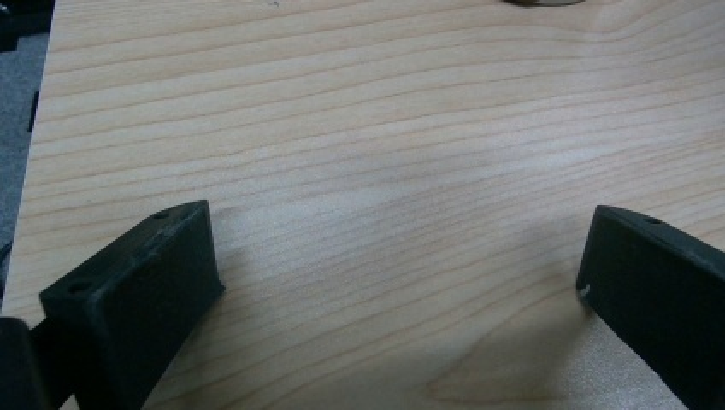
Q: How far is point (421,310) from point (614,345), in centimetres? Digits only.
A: 4.9
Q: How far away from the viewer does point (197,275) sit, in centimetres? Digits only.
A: 7.5
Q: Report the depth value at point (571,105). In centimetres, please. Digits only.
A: 12.4
